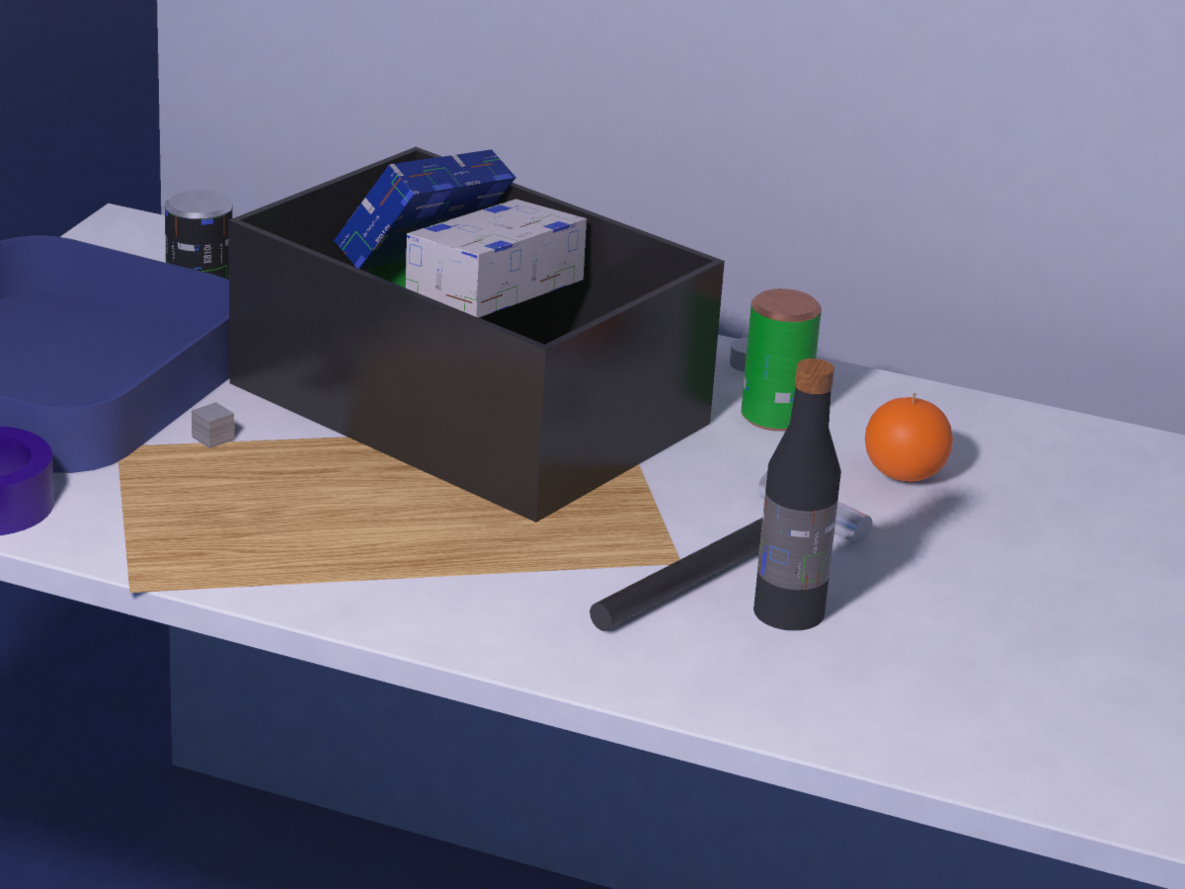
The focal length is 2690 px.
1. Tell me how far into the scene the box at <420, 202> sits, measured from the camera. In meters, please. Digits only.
2.48
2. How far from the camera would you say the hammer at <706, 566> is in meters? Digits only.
2.29
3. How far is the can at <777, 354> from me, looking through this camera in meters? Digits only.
2.51
